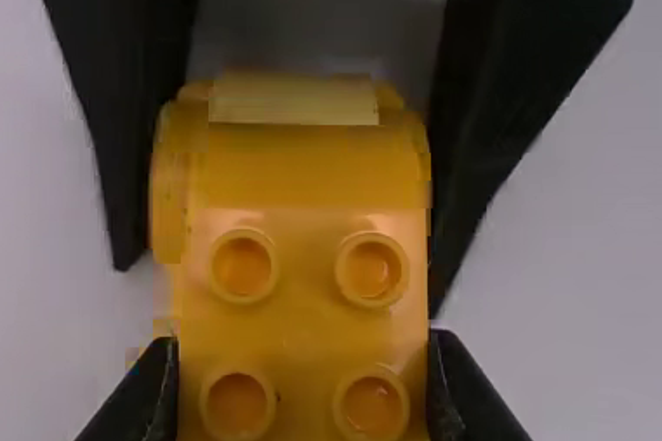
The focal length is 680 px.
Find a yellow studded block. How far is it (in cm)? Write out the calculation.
Location: (292, 190)
Endpoints: (171, 308), (427, 307)
Size in pixels = sqrt((427 - 171)^2 + (308 - 307)^2) = 256 px
Physical size ≈ 3.2 cm
Depth = focal length * physical size / size in pixels = 680 * 3.2 / 256 = 8.5 cm
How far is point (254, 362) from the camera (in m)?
0.082
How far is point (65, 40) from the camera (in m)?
0.120
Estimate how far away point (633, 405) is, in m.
0.149
